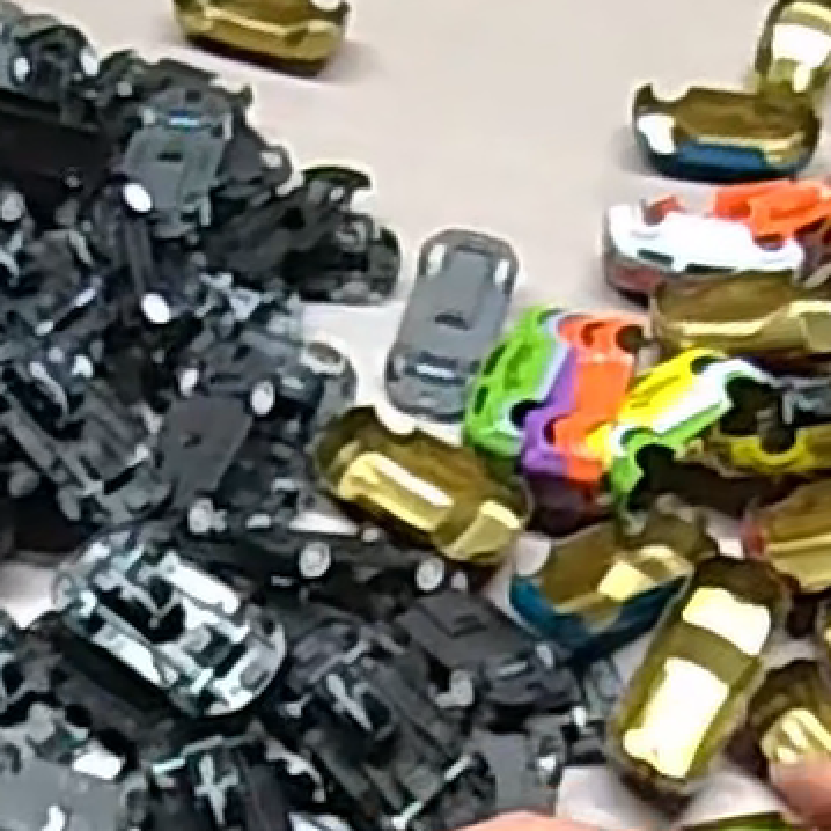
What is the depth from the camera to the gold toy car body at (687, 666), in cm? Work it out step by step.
Edge pixels: (757, 564), (638, 792)
True size across the view: about 6.8 cm
Size in the image = sqrt((757 - 638)^2 + (792 - 564)^2) = 257 px
Focal length: about 1740 px
Depth = focal length * true size / size in the image = 1740 * 6.8 / 257 = 46.0 cm
